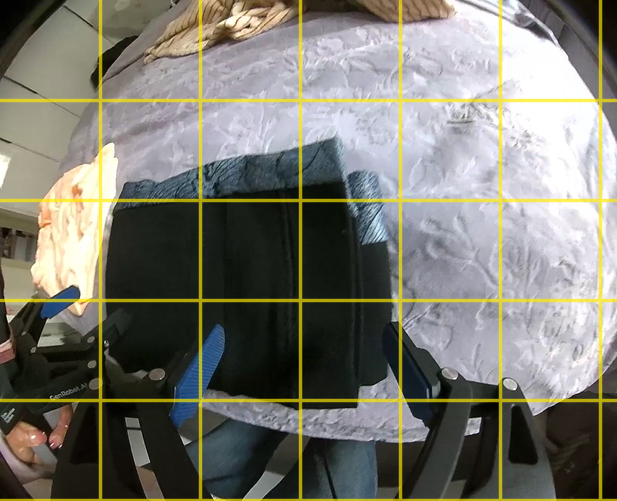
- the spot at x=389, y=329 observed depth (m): 0.100
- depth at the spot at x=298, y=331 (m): 0.155
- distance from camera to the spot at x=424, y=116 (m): 0.203
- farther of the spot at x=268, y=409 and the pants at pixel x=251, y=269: spot at x=268, y=409
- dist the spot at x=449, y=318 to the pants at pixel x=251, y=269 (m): 0.166
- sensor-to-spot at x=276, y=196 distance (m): 0.165
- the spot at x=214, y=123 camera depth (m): 0.264
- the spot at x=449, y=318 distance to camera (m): 0.168
